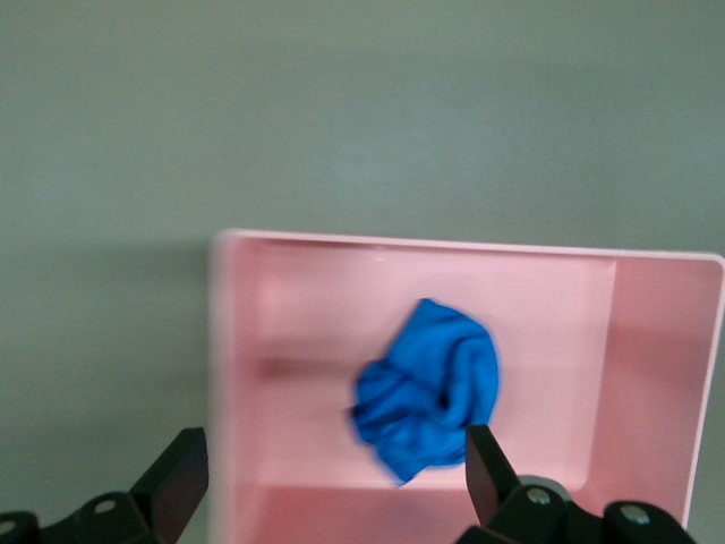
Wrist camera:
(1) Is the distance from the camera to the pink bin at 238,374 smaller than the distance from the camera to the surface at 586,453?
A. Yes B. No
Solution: A. Yes
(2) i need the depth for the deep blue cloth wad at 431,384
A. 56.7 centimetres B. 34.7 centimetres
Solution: B. 34.7 centimetres
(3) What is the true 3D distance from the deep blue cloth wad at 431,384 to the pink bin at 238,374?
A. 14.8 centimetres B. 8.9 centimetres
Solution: A. 14.8 centimetres
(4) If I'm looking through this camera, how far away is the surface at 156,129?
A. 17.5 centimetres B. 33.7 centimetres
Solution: B. 33.7 centimetres
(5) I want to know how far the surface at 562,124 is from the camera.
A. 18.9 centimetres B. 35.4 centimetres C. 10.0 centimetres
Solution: B. 35.4 centimetres
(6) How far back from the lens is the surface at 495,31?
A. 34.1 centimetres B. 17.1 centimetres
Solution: A. 34.1 centimetres
